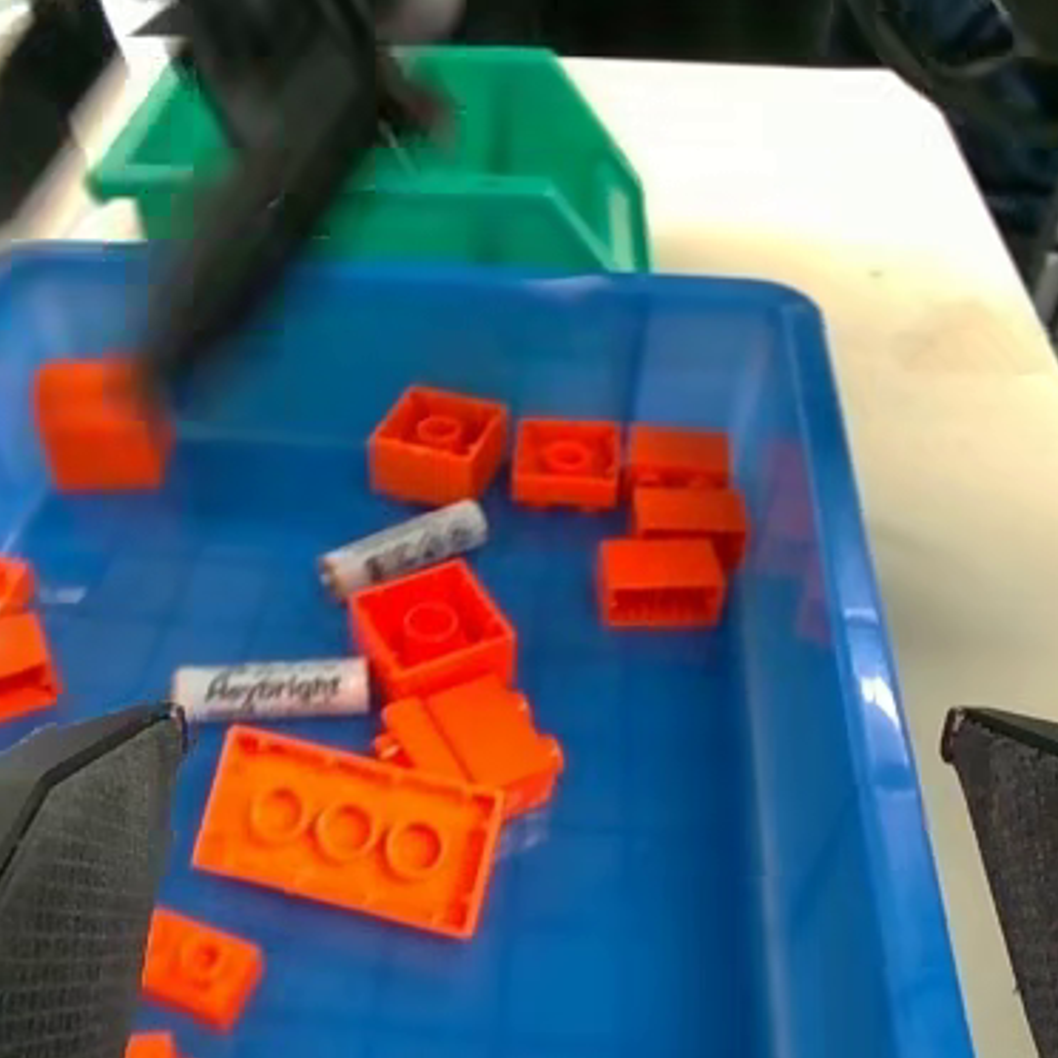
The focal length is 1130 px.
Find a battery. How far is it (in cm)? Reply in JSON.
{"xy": [439, 536], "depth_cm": 29.0}
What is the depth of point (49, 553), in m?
0.303
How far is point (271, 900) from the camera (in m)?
0.228
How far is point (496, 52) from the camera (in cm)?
39.8
